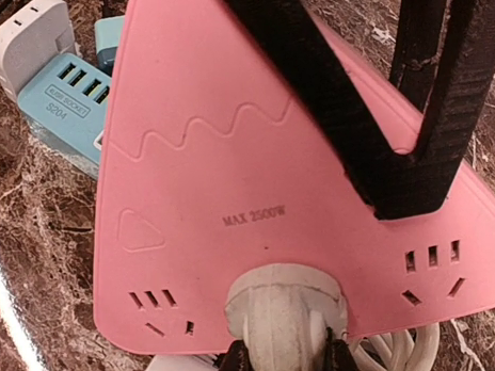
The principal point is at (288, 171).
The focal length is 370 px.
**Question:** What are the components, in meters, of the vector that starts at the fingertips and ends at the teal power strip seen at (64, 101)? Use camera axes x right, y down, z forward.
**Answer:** (-0.126, -0.091, 0.084)

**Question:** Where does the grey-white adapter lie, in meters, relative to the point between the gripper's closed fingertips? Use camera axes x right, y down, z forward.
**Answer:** (-0.140, -0.130, 0.068)

